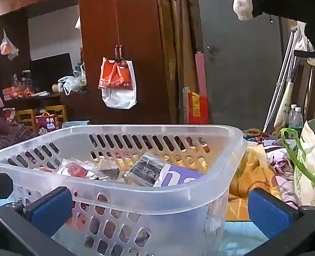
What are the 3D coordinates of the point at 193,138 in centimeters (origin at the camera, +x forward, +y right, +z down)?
(34.9, 4.5, 1.3)

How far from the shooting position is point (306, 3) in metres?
0.967

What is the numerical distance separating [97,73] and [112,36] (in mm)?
381

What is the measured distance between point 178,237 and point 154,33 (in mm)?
2286

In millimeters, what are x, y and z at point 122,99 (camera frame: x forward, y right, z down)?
(2459, -308, -253)

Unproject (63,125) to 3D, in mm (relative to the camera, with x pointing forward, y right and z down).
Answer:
(2593, -913, -26)

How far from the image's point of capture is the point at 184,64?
260.7 centimetres

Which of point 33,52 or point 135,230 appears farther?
point 33,52

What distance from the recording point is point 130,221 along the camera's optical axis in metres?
0.208

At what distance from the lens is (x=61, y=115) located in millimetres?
2651

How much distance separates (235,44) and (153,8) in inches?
32.47

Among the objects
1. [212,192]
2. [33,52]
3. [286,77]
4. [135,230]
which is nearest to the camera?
[212,192]

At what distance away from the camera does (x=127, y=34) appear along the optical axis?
235.9 centimetres

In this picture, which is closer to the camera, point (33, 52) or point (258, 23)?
point (258, 23)

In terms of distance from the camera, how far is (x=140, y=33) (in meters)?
2.329

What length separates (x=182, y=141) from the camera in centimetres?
35.7

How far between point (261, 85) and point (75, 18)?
7.057 ft

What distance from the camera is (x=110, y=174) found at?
0.333 m

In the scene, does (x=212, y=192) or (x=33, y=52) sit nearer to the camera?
(x=212, y=192)

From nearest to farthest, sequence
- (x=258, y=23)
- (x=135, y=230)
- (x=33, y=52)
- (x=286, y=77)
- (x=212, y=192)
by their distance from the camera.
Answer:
(x=212, y=192), (x=135, y=230), (x=286, y=77), (x=258, y=23), (x=33, y=52)

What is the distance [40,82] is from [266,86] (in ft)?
8.051

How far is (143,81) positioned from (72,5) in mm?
1342

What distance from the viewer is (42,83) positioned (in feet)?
9.774
